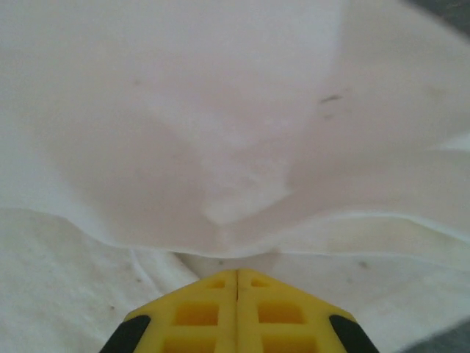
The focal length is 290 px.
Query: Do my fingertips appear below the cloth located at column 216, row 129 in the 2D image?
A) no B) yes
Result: B
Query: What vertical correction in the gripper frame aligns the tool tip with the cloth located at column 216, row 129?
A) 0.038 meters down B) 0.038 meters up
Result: B
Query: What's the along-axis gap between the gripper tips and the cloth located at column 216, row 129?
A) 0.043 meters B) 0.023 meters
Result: A
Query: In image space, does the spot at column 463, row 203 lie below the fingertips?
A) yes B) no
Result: B
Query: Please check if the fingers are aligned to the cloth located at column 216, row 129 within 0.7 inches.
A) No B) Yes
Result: A
